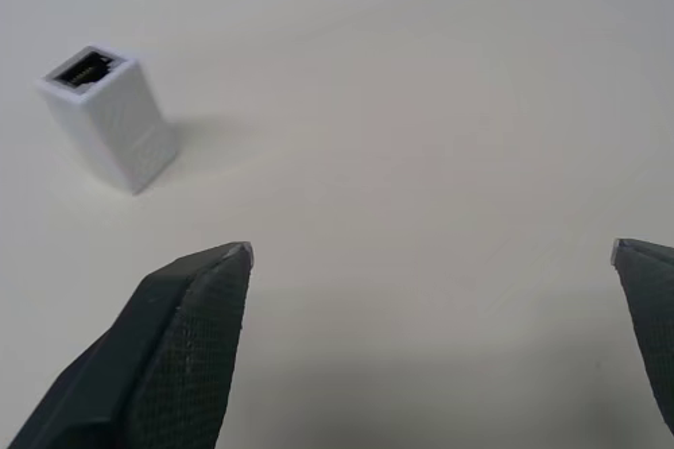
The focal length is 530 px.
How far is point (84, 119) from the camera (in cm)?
13.6
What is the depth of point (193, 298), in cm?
7.4
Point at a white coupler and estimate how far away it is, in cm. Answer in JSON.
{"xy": [108, 115], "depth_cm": 14.0}
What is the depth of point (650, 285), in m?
0.088
